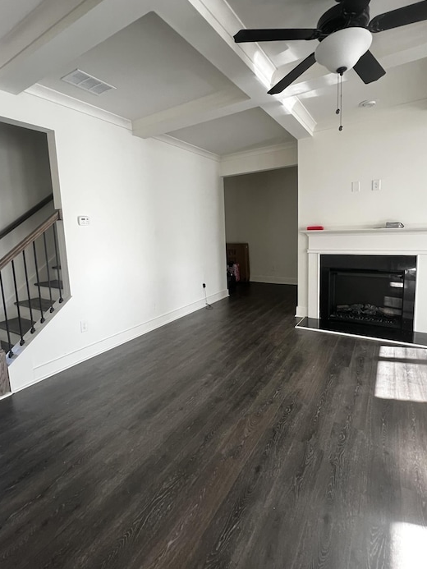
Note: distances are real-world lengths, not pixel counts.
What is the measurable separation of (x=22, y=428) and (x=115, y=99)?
3.12 m

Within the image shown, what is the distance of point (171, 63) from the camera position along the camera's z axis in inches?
87.4

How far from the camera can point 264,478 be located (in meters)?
1.65

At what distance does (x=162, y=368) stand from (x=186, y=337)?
0.82 m

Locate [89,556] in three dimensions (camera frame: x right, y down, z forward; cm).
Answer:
(-53, 116, 129)

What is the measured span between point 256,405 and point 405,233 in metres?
2.73

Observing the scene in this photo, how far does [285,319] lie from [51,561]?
3523mm

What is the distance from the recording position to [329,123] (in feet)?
11.8

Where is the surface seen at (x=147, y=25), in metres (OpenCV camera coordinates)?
(-0.46, -1.78, 1.78)

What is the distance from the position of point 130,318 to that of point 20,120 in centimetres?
245

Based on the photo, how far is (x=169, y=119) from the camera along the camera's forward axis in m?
3.14

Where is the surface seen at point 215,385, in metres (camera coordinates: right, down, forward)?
(0.01, 0.88, 2.58)

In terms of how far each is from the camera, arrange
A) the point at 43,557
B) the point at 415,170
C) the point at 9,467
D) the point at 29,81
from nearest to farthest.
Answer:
the point at 43,557 < the point at 9,467 < the point at 29,81 < the point at 415,170

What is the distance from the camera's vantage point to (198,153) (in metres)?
4.70

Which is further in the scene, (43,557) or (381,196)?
(381,196)

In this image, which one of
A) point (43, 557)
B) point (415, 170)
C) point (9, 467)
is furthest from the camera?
point (415, 170)

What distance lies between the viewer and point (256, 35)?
1.49 m

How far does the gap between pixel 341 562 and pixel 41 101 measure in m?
3.87

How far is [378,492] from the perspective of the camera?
5.12ft

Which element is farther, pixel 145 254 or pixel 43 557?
pixel 145 254

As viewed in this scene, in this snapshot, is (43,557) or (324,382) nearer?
(43,557)

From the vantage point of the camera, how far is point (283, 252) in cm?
669

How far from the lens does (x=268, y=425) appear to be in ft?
6.76
